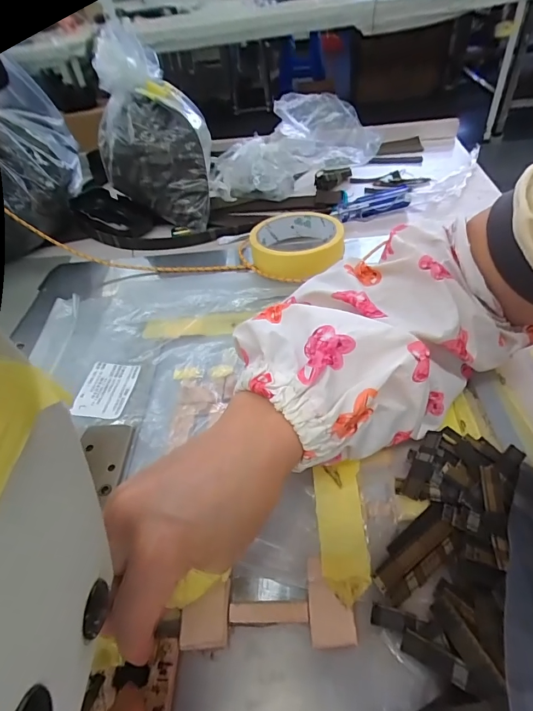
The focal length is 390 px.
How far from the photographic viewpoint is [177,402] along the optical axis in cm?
28.7

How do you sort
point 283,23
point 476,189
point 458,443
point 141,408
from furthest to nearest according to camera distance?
point 283,23, point 476,189, point 141,408, point 458,443

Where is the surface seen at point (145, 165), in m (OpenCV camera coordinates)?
(-0.133, -0.208, 0.432)

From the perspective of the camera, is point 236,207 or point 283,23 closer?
point 236,207

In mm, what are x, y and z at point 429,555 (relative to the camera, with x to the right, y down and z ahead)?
(81, 100, 196)

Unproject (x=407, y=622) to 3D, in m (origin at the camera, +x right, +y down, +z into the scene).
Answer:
(0.065, 0.124, 0.182)

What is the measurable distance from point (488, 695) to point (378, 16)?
9.194ft

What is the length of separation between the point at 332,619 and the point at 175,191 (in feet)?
1.39

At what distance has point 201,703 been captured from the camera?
0.18m

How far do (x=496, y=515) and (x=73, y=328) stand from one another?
13.72 inches

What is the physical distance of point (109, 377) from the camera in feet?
1.02

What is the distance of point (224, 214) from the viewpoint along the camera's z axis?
491mm

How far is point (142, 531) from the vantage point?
15.3 centimetres

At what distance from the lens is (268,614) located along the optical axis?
0.627 ft

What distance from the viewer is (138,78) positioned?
1.402 feet

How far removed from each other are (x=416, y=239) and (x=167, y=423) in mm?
212

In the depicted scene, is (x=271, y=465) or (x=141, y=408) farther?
(x=141, y=408)

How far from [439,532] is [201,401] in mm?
169

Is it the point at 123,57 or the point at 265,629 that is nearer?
the point at 265,629

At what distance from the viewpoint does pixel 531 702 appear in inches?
5.88

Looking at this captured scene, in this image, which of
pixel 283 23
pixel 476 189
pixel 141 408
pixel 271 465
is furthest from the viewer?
pixel 283 23

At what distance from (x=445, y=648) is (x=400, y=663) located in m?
0.02

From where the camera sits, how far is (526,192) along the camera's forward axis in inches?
8.57
